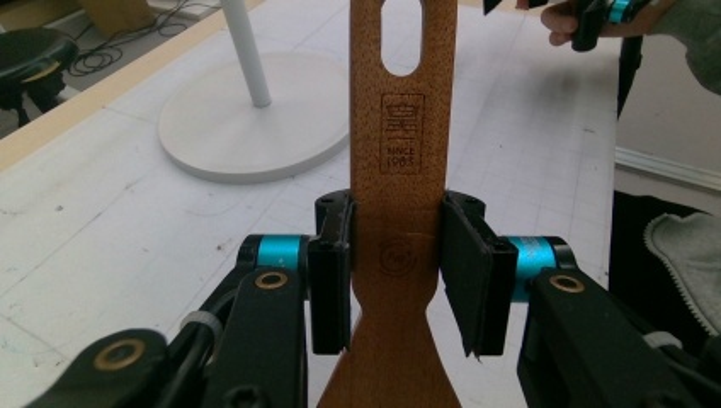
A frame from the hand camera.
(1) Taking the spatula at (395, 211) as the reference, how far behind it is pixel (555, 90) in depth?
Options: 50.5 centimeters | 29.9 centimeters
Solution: 29.9 centimeters
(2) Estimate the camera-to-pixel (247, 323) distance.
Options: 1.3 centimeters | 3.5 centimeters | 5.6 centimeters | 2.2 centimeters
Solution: 5.6 centimeters
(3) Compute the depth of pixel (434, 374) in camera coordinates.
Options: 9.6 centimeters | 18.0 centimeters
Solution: 9.6 centimeters
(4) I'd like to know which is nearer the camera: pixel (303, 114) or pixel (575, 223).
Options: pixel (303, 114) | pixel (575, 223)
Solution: pixel (575, 223)
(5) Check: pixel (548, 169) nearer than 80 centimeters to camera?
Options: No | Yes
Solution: Yes
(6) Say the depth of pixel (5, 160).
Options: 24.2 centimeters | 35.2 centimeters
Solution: 35.2 centimeters
